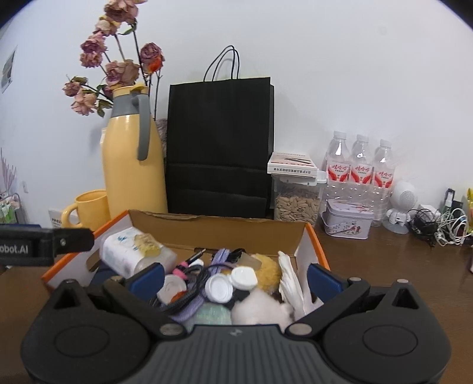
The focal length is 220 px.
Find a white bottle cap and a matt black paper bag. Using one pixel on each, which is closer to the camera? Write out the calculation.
White bottle cap: pixel (219, 289), depth ≈ 21.5 cm
Matt black paper bag: pixel (220, 124), depth ≈ 45.9 cm
Comparison: 21.5 < 45.9
Closer: white bottle cap
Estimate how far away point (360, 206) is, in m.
0.453
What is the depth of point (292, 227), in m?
0.353
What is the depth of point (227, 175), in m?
0.493
